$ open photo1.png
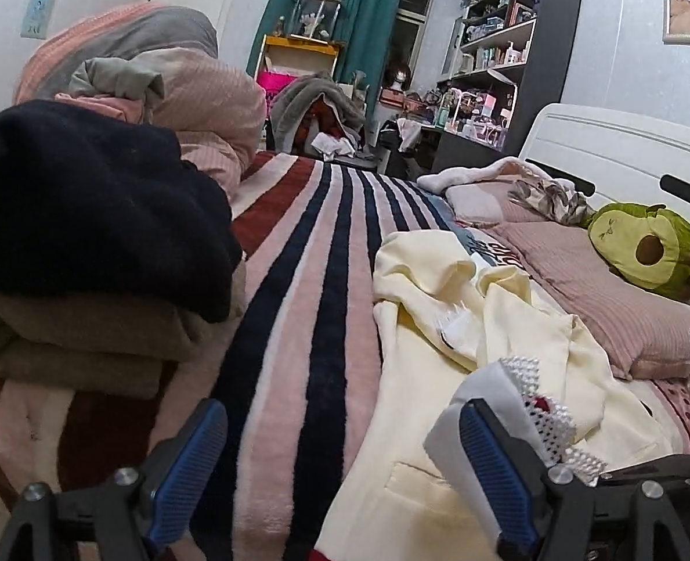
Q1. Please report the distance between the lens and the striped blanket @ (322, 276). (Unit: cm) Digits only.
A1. 47.5

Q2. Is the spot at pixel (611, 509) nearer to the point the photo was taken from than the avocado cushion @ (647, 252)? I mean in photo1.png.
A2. yes

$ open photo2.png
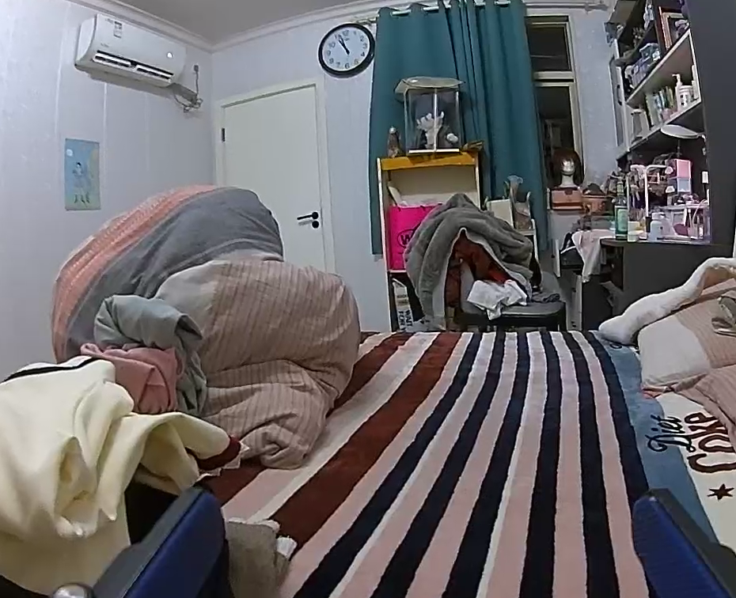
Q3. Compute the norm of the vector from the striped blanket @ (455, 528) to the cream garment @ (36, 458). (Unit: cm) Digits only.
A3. 44.5

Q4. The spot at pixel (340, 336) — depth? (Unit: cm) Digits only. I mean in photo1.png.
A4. 35.5

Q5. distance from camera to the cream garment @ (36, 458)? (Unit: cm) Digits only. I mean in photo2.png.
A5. 22.3

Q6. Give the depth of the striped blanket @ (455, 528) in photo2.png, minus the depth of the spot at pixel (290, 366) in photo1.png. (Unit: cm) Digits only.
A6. 21.4

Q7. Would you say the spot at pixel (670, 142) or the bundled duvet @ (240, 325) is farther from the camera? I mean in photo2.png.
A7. spot at pixel (670, 142)

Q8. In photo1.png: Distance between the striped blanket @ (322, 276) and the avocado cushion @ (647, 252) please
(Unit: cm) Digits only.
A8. 78.6

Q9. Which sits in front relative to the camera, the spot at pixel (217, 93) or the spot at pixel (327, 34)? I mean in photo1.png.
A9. spot at pixel (217, 93)

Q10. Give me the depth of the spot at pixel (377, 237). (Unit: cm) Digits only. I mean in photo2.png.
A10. 325.6

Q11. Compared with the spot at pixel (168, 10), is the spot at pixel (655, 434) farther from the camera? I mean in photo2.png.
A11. no

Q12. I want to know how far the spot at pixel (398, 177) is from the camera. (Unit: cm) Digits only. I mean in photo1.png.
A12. 261.9

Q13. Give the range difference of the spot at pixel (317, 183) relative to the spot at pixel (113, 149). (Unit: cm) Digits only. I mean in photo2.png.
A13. 77.8

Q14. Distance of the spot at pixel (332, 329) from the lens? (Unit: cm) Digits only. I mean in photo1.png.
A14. 36.3

